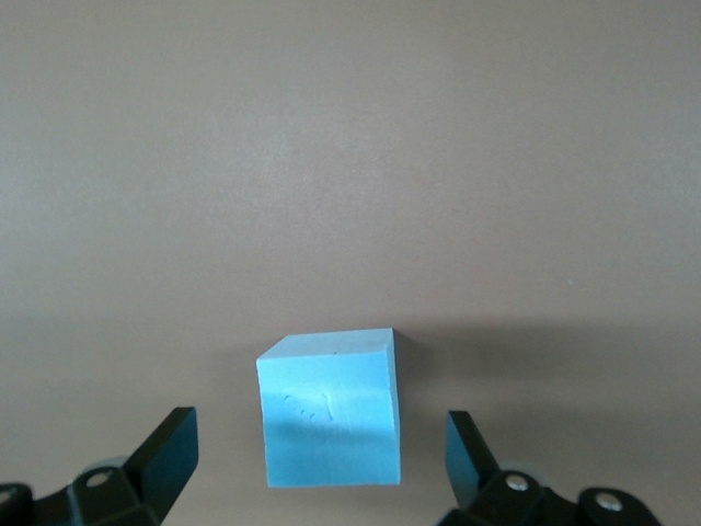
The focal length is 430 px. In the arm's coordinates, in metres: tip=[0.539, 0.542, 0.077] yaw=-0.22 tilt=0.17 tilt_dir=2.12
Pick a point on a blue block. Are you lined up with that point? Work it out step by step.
Blue block: pixel (329, 408)
Spot straight below the gripper: (333, 403)
Gap right in the image ≈ -0.002 m
Gap up in the image ≈ -0.002 m
Image right, in the arm's axes = (cos(yaw), sin(yaw)) = (cos(-0.22), sin(-0.22)) = (0.976, -0.218)
Image up, in the arm's axes = (-sin(yaw), cos(yaw)) = (0.218, 0.976)
Move = gap right × image right + gap up × image up = -0.002 × (0.976, -0.218) + (-0.002) × (0.218, 0.976) = (-0.002, -0.002) m
New position = tip + move = (0.539, 0.542) + (-0.002, -0.002) = (0.537, 0.540) m
Distance to move = √((-0.002)² + (-0.002)²) = 0.003 m
Lined up (within 0.02 m)? 0.003 < 0.02, so yes
